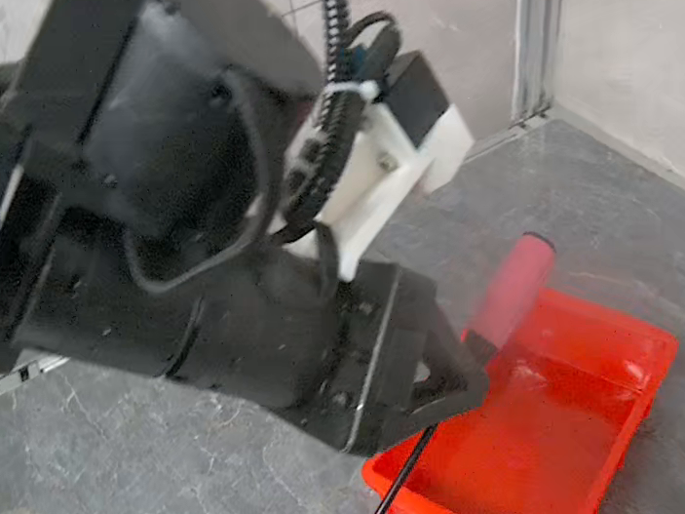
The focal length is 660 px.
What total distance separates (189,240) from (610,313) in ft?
1.201

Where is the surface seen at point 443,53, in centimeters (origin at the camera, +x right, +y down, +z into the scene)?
(11.1, -20.6, 75.3)

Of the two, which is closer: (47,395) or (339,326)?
(339,326)

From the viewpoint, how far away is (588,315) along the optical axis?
46.7 cm

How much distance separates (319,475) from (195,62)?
37.6cm

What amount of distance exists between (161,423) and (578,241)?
1.328ft

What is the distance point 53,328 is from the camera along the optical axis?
0.185 m

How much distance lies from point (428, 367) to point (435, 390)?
14 mm

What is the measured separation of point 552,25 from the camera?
2.535ft

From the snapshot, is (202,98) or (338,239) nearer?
(202,98)

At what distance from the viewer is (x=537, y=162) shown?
0.709 meters

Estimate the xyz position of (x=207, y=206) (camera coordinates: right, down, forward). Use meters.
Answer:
(-0.036, -0.011, 0.176)

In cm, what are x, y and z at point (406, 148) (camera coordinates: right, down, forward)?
(2.5, -3.8, 26.5)

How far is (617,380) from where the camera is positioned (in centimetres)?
47.7

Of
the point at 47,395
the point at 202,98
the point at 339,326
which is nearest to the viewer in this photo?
the point at 202,98

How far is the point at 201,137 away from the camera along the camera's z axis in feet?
0.534

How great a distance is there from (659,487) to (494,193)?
1.096 ft

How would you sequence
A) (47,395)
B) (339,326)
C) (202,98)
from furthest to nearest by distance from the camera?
(47,395), (339,326), (202,98)

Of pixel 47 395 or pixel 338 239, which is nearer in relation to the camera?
pixel 338 239

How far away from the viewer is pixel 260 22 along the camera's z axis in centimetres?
17.8

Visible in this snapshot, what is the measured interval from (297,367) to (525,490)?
277 mm

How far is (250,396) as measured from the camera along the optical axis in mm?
228

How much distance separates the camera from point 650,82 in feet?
2.232
